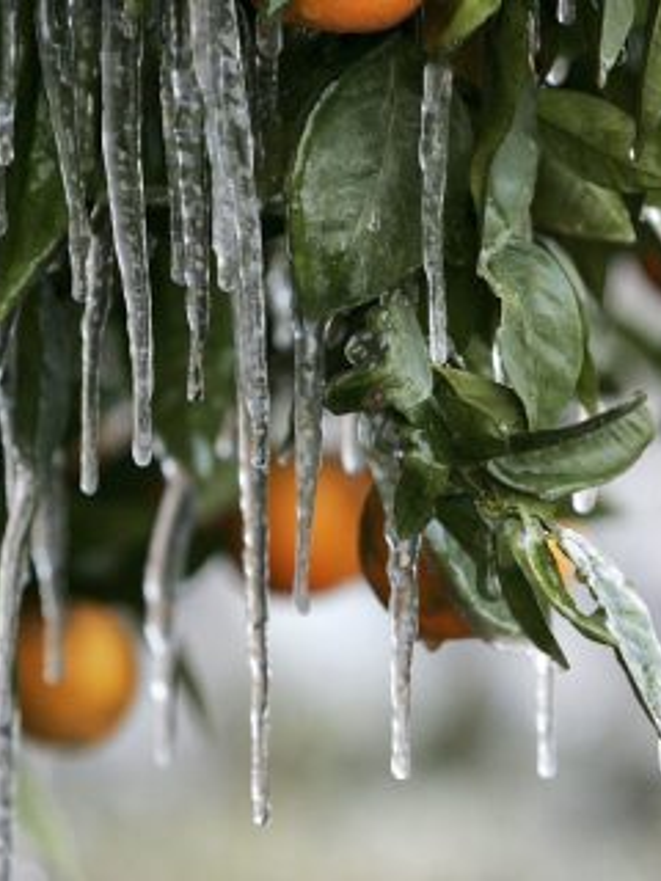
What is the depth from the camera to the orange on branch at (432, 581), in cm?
271.7
